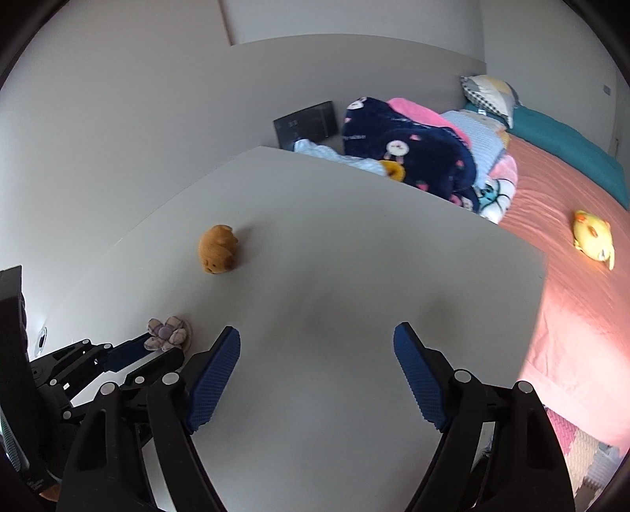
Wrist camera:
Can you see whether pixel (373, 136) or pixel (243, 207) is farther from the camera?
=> pixel (373, 136)
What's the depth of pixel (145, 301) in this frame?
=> 0.208 meters
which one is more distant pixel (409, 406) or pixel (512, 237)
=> pixel (512, 237)
